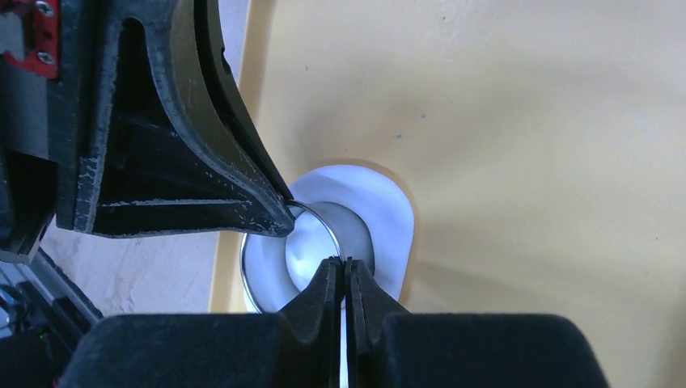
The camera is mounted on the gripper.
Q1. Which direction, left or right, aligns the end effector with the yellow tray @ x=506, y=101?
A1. Right.

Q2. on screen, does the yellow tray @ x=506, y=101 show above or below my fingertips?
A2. Above.

